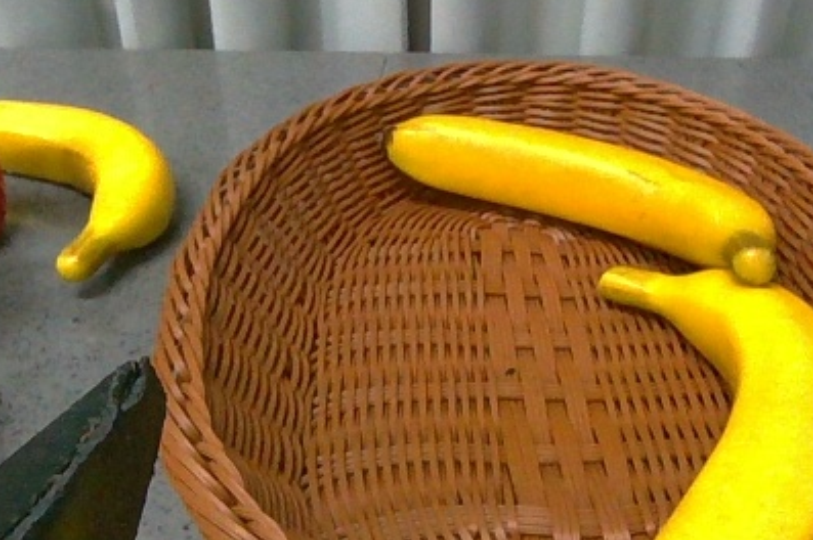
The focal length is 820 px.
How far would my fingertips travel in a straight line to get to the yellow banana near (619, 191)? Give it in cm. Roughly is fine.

~27 centimeters

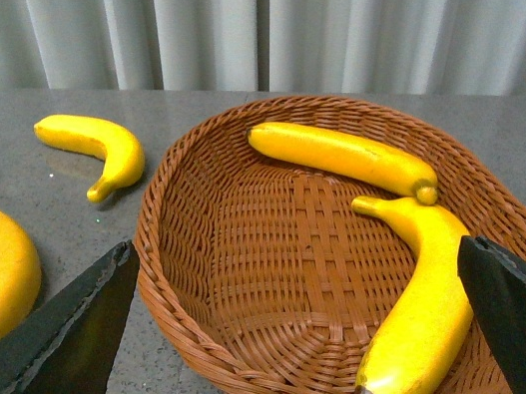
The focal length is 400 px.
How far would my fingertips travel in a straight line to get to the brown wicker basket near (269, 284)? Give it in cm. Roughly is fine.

~19 centimeters

